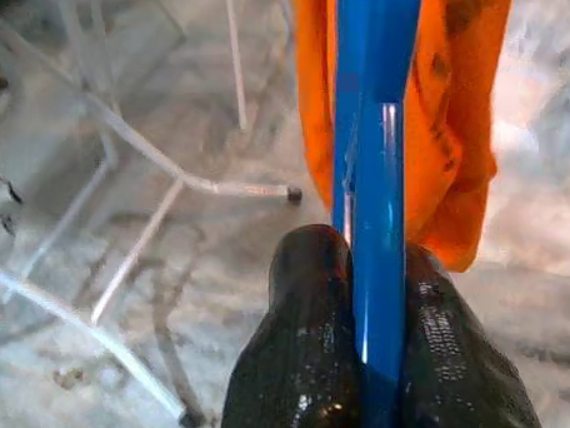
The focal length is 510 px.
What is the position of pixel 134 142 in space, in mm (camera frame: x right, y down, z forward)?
(-271, -130, 954)

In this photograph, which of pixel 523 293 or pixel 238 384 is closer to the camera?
pixel 238 384

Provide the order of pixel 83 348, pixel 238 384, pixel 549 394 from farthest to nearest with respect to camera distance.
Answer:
pixel 83 348, pixel 549 394, pixel 238 384

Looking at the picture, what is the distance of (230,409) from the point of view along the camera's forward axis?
61 mm

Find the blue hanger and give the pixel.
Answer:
(375,120)

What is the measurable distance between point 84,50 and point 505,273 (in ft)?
2.626

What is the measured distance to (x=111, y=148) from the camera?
3.610 feet

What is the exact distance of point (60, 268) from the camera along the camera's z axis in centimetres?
115.1

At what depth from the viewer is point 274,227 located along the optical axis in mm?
1047

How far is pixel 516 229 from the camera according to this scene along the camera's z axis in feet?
2.911

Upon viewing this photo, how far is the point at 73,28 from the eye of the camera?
2.777 feet

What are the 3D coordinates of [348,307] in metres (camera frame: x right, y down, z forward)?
(0.009, 0.013, 0.069)

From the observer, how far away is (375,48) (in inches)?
2.87

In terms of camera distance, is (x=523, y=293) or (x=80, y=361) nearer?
(x=523, y=293)

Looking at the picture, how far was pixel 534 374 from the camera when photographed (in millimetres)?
732

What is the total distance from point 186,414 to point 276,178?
1.702 ft

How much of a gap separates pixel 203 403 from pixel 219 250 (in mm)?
309
